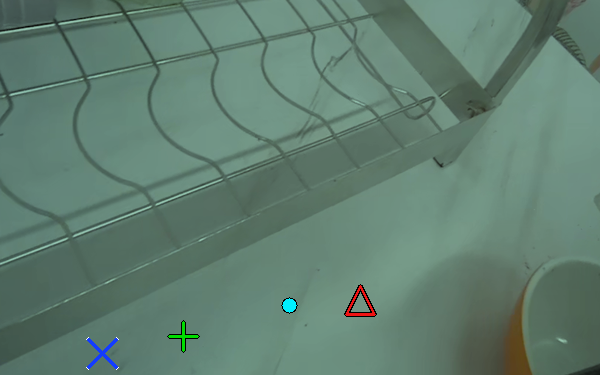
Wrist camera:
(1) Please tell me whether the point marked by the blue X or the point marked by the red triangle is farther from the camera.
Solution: The point marked by the red triangle.
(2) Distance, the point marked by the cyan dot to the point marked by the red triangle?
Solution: Approx. 44 millimeters.
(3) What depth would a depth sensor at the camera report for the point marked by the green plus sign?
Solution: Approx. 256 millimeters.
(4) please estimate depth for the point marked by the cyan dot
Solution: Approx. 281 millimeters.
